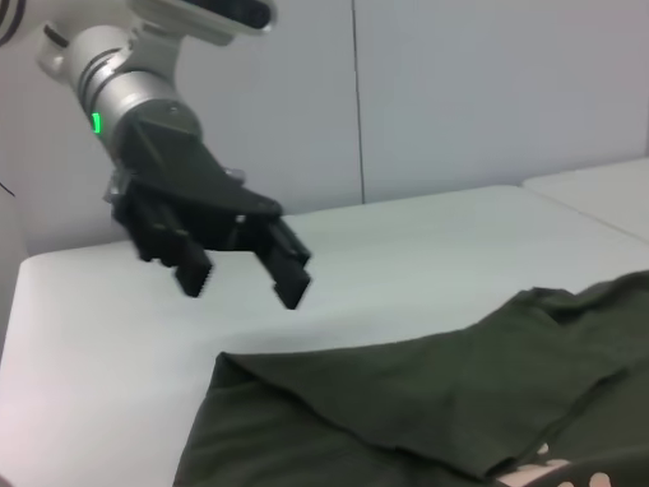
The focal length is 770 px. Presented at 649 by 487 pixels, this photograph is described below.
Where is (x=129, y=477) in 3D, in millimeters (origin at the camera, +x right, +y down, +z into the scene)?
(-113, 136, 451)

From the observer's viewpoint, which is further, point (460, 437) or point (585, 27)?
point (585, 27)

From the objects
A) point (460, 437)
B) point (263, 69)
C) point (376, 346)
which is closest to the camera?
point (460, 437)

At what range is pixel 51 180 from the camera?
0.817 meters

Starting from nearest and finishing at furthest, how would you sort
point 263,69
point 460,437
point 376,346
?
1. point 460,437
2. point 376,346
3. point 263,69

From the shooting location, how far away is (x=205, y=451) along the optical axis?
45.9cm

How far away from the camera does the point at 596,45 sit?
0.934 m

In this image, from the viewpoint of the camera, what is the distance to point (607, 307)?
58.6 centimetres

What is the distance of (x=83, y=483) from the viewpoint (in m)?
0.450

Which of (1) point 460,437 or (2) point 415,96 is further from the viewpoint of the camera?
(2) point 415,96

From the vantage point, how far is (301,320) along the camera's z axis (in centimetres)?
62.4

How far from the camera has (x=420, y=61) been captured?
2.901ft

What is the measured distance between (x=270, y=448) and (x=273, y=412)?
0.120ft

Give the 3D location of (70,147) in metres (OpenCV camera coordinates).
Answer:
(-0.265, -0.101, 0.810)

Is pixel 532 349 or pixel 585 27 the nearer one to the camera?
pixel 532 349

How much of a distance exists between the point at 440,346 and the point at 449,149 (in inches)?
16.64

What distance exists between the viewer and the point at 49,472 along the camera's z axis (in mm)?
463

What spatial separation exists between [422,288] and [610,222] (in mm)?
244

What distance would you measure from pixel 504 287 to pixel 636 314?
0.384 feet

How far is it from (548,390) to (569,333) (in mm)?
80

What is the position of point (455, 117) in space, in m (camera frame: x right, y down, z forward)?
(0.156, -0.149, 0.919)

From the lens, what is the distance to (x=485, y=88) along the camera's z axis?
0.915m

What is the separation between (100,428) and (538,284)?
0.372m
